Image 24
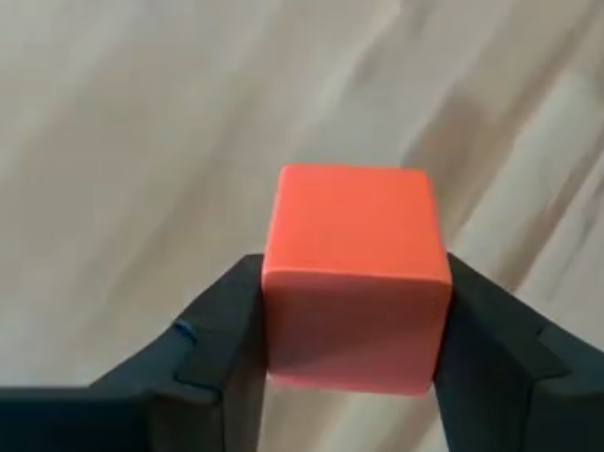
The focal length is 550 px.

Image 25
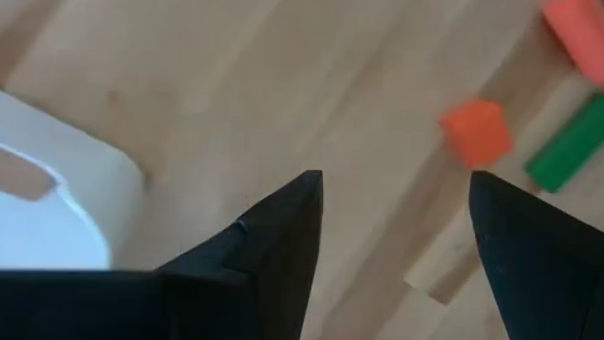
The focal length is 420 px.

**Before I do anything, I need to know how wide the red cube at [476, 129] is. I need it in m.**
0.04

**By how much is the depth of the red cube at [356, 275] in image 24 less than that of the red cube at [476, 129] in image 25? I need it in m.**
0.16

